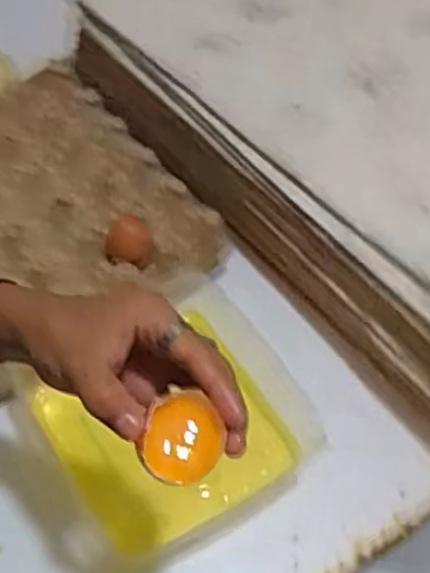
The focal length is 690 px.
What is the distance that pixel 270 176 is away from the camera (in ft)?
2.058

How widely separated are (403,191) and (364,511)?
26.8 cm

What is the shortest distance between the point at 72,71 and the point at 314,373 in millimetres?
418

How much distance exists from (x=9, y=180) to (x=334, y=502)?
43.9cm

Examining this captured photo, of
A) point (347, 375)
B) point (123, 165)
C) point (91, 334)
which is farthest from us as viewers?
point (123, 165)

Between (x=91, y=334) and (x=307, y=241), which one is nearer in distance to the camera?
(x=91, y=334)

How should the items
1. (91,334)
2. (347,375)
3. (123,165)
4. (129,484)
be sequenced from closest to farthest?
(91,334), (129,484), (347,375), (123,165)

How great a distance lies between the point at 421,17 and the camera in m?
0.732

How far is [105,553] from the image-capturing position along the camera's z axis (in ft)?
1.704

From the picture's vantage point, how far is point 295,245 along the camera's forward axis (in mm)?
636

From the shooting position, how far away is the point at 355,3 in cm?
73.7

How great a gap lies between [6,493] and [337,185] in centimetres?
38.2

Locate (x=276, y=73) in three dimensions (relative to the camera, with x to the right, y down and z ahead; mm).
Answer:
(53, -193, 700)

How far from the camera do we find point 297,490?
574 millimetres

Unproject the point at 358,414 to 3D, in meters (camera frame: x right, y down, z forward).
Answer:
(0.126, 0.116, 0.622)

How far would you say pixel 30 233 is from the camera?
0.669 m

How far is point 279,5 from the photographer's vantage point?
2.445ft

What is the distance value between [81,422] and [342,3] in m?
0.474

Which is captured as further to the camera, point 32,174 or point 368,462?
point 32,174

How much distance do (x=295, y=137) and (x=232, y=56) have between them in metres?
0.110

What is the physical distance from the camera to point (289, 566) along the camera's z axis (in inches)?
21.01

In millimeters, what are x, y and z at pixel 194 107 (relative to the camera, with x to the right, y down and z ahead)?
(-22, -160, 676)
